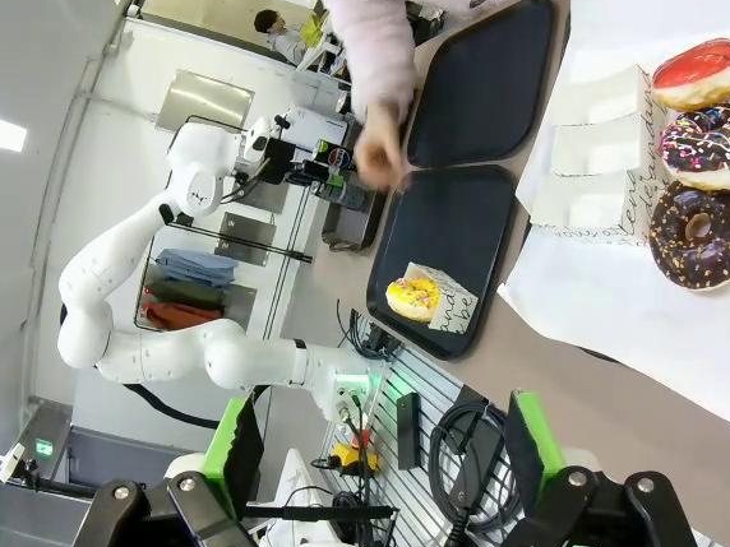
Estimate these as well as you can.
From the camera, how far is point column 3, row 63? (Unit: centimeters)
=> Approx. 229 cm.
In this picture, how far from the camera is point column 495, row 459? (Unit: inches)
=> Approx. 26 in.
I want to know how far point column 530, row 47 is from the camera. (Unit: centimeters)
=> Approx. 57 cm.
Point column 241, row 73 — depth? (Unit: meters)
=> Approx. 4.21 m.
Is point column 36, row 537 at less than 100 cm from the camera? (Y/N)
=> N.
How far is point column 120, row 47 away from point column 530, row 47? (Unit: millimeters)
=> Approx. 4633 mm.
